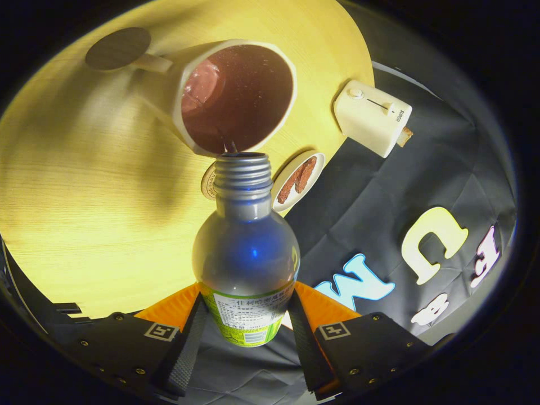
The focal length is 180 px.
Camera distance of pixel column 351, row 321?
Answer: Around 70 mm.
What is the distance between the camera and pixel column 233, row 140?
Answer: Around 125 mm.
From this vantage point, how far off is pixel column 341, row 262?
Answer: Around 689 mm.
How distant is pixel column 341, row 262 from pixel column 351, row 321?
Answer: Around 703 mm.
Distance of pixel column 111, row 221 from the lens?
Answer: Around 168 mm.
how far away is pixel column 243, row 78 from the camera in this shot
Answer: Around 121 mm.
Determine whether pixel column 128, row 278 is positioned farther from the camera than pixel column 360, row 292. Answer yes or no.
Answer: No.
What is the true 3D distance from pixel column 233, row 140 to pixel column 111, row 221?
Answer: Around 194 mm.
